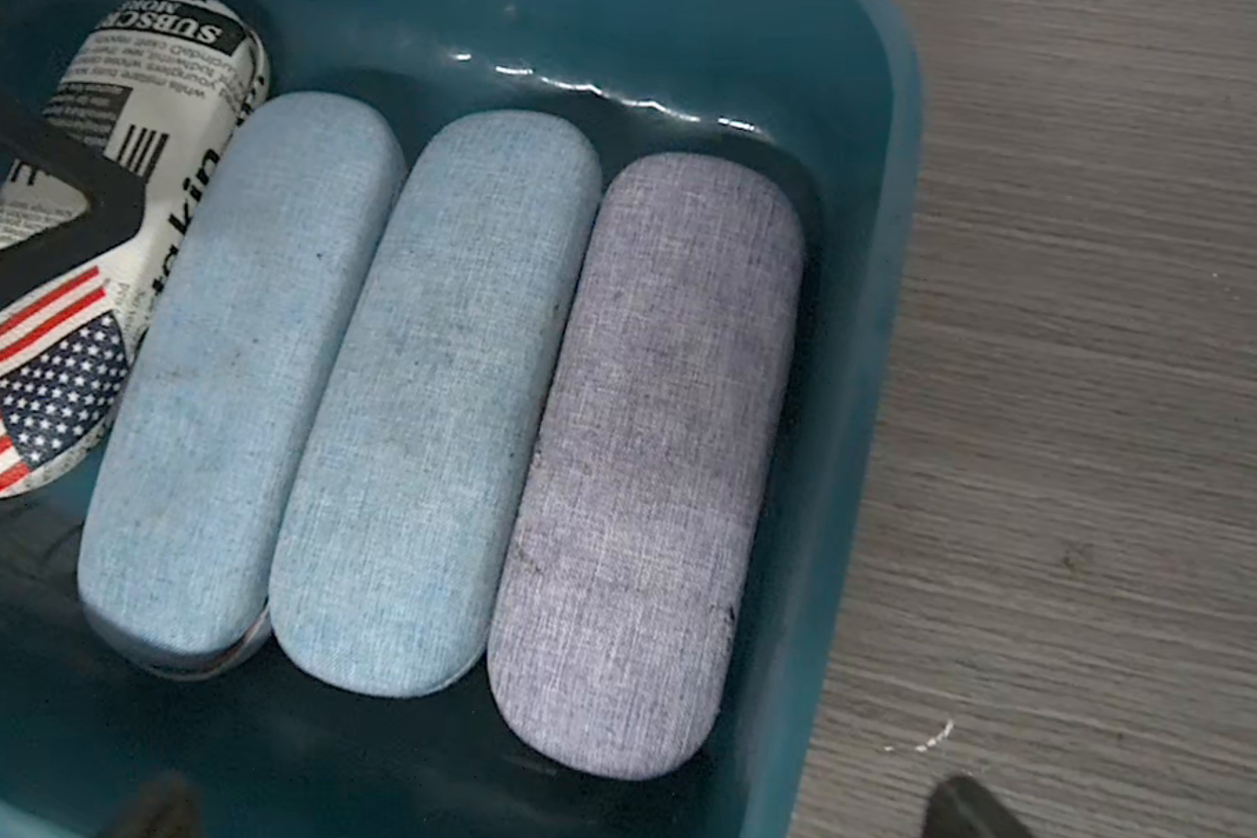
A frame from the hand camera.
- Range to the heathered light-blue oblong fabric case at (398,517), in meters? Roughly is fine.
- 0.23 m
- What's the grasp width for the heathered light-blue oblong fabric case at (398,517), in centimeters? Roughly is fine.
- 6 cm
